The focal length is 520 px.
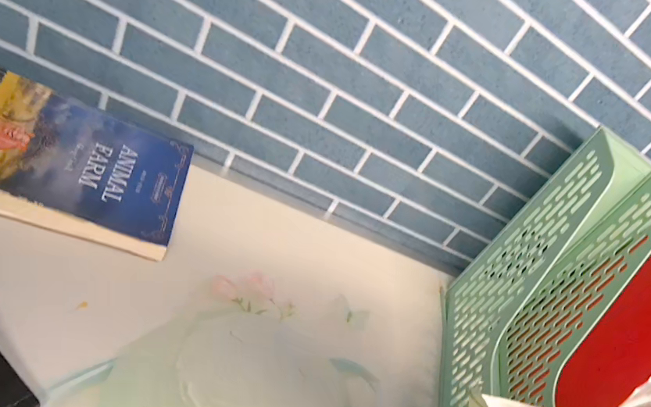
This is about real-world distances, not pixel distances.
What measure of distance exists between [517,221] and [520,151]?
8.3 centimetres

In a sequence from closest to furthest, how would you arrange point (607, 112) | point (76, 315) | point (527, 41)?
1. point (76, 315)
2. point (527, 41)
3. point (607, 112)

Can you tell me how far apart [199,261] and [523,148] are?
359 millimetres

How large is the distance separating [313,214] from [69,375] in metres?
0.30

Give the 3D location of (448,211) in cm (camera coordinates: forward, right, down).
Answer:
(65.8, 15.8, 1.0)

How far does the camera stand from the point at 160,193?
55.0 centimetres

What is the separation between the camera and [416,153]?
608 millimetres

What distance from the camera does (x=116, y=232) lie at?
500 millimetres

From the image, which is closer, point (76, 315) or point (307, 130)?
point (76, 315)

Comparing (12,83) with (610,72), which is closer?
(610,72)

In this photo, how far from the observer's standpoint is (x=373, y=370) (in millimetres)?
528

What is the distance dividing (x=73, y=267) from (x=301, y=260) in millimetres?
197

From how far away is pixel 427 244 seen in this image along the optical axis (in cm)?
68.8

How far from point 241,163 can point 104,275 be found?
203 mm

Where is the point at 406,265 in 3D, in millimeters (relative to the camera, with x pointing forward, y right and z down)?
(654, 104, 74)

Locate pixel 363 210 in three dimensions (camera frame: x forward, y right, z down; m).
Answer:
(0.673, 0.051, 0.010)

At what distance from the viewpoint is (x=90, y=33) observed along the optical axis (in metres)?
0.57

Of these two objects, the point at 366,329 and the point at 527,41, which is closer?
the point at 527,41

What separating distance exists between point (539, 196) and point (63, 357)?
17.04 inches

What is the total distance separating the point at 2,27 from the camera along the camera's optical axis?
582 mm

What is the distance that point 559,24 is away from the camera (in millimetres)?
487

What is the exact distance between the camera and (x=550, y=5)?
47.8 cm

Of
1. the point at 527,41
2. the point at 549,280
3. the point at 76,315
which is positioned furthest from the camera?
the point at 549,280
